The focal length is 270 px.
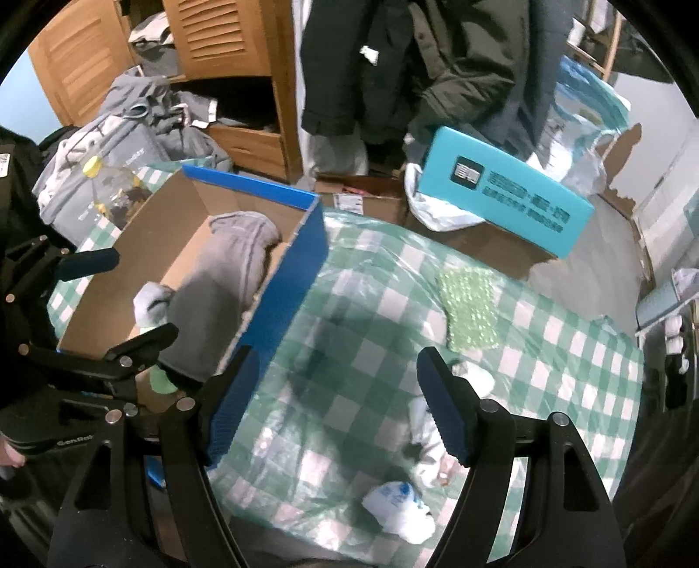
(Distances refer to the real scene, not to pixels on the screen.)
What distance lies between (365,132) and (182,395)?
565mm

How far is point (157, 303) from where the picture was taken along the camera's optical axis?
0.286m

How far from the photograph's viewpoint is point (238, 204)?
1.078 feet

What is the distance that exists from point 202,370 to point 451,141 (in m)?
0.486

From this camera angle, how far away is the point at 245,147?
81.6 centimetres

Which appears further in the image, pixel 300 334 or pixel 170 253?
pixel 170 253

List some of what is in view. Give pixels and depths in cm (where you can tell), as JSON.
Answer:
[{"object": "green checked tablecloth", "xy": [376, 315], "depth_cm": 31.0}, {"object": "pale sock", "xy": [151, 306], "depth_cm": 27.9}, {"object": "grey cloth", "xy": [219, 297], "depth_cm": 27.5}, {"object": "yellow cap", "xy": [92, 167]}, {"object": "teal box", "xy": [503, 197], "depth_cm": 39.9}, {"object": "green sponge cloth", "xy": [470, 306], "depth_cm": 30.5}]

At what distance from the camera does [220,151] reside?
83.9 centimetres

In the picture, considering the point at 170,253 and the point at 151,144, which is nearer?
the point at 170,253

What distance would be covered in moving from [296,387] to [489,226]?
0.444 metres

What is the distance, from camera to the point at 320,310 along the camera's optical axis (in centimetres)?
31.3

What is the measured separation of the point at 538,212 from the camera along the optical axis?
0.381m

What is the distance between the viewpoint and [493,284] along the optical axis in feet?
1.048

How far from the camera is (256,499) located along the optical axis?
208 millimetres

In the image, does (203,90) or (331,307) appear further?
(203,90)

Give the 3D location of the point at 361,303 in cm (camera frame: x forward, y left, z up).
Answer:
(31.3, -2.6, -2.4)

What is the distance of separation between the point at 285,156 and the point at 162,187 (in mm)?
588

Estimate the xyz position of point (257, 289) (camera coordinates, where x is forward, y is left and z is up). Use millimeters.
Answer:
(320, 99, -8)
